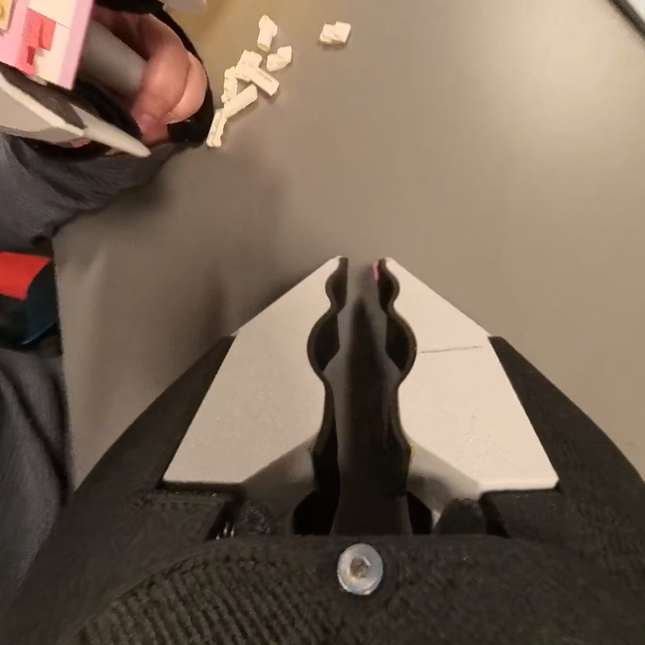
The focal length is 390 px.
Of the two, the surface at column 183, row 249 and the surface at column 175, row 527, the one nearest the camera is the surface at column 175, row 527.
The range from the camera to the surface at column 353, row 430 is 15.4 centimetres.
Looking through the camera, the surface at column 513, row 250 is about 12.5 centimetres away.
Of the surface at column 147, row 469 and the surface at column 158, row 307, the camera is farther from the surface at column 158, row 307.
